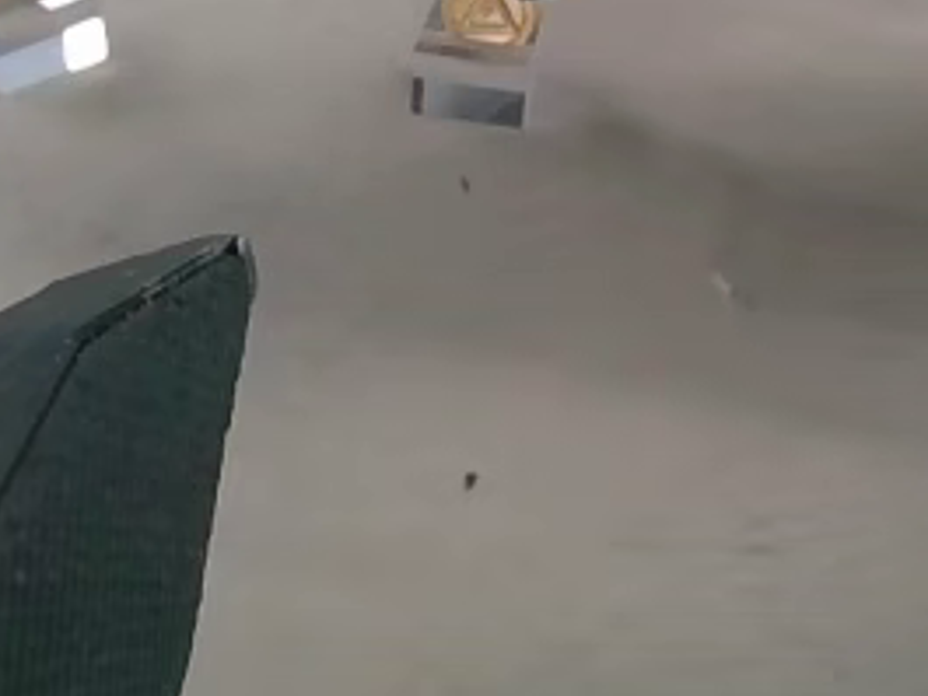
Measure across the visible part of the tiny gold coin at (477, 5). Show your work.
True size ≈ 2.2 cm
Edge pixels: (442, 5), (534, 5)
Size in the image = 534 - 442 = 92 px
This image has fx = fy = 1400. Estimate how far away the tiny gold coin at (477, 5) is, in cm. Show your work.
Distance from the camera = focal length × true size / size in the image = 1400 × 2.2 / 92 = 33.5 cm
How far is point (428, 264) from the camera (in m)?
0.29
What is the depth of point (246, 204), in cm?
30.6
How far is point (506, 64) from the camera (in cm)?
34.2
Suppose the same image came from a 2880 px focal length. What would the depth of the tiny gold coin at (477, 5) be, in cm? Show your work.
Distance from the camera = focal length × true size / size in the image = 2880 × 2.2 / 92 = 68.9 cm
